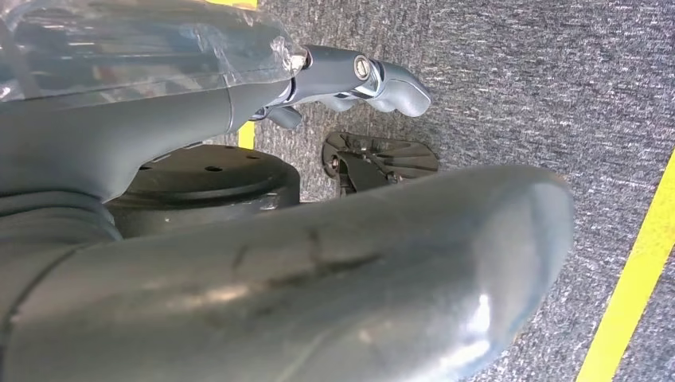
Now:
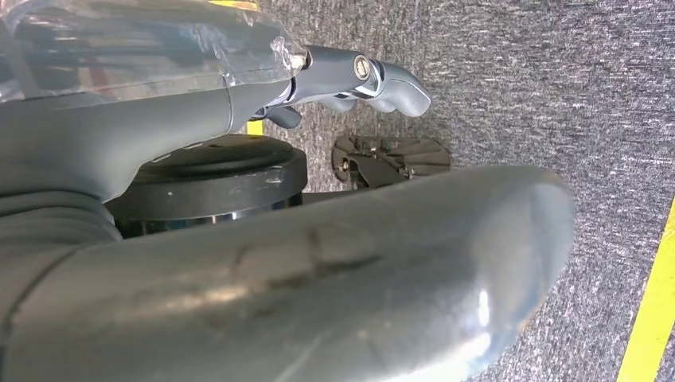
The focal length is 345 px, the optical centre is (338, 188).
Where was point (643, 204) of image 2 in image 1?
[616, 223]
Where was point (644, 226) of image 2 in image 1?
[614, 244]
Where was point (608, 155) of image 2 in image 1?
[588, 174]
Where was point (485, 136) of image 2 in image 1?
[473, 145]
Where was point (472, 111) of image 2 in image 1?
[463, 119]
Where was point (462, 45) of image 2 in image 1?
[459, 53]
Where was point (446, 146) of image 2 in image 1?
[436, 151]
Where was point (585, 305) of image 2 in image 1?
[553, 314]
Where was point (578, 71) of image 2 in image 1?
[568, 90]
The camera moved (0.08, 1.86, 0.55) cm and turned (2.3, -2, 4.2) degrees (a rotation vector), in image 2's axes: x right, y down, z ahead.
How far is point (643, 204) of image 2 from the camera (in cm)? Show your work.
Same point in image 1: (616, 223)
Lens distortion: small
Without the rotation = (616, 223) rotated by (-2.3, 2, -4.2) degrees = (640, 217)
Disparity in y = 217 - 204 = 13 px
Pixels from centre = 217 - 188 = 29 px
Depth = (focal length × move down - pixels from centre × move ahead) / disparity = (345 × 1.86 - 29 × 0.55) / 13 = (641.7 - 15.95) / 13 = 625.75 / 13 = 48.1 cm
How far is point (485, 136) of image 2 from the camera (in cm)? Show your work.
Same point in image 1: (473, 145)
Lens distortion: small
Without the rotation = (473, 145) rotated by (-2.3, 2, -4.2) degrees = (483, 148)
Disparity in y = 148 - 136 = 12 px
Pixels from centre = 148 - 188 = -40 px
Depth = (focal length × move down - pixels from centre × move ahead) / disparity = (345 × 1.86 - (-40) × 0.55) / 12 = (641.7 - (-22)) / 12 = 663.7 / 12 = 55.3 cm
